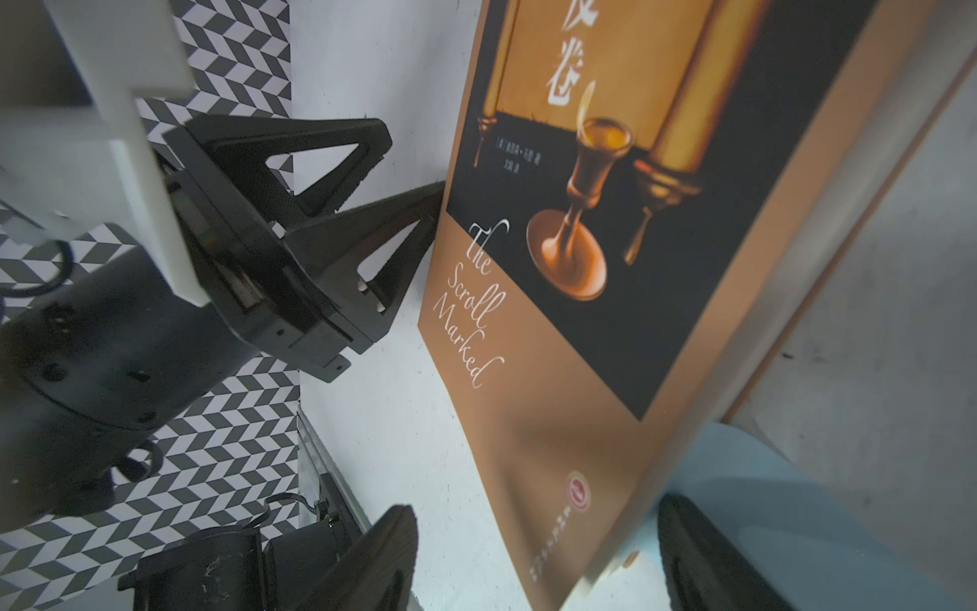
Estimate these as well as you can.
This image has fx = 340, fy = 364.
Is the gap between the fingertips and the pale blue sheet at (767, 503) smaller than 10 cm?
Options: No | Yes
-> Yes
